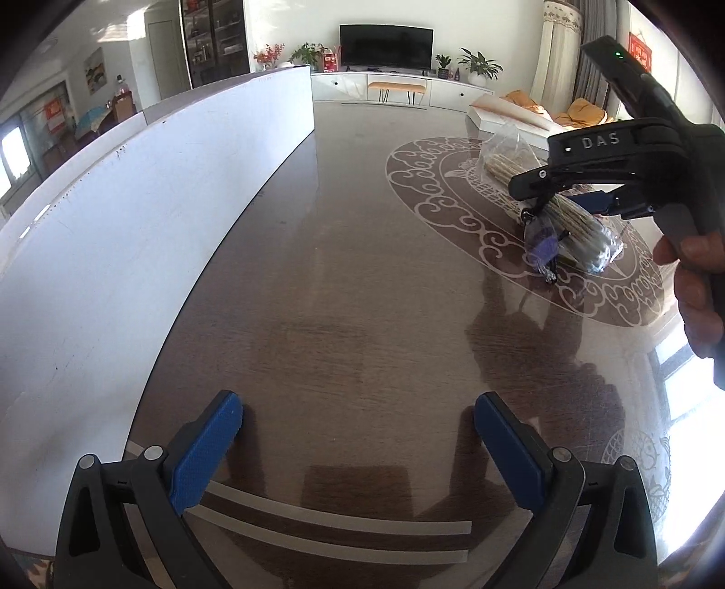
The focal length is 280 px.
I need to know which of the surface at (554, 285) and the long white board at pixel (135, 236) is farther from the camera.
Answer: surface at (554, 285)
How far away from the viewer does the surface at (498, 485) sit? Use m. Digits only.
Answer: 0.091
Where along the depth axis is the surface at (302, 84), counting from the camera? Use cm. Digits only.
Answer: 24.5
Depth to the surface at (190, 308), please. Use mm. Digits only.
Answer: 147
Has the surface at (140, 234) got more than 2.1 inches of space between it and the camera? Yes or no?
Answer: yes
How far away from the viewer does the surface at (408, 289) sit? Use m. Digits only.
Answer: 0.153
